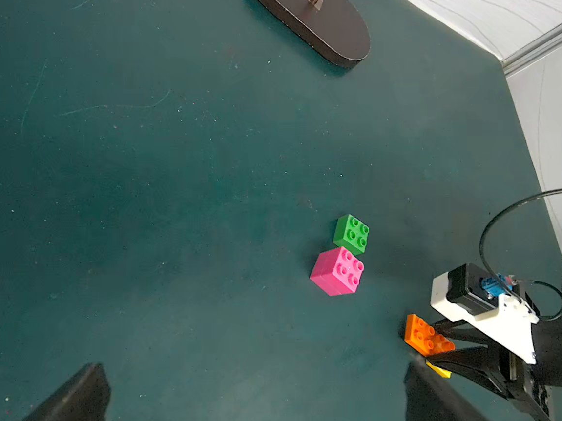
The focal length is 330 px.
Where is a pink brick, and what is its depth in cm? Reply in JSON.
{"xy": [337, 271], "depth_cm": 31.6}
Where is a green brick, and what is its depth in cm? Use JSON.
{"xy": [349, 230], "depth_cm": 36.2}
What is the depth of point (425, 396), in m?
0.09
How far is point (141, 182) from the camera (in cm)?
28.9
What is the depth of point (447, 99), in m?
0.60
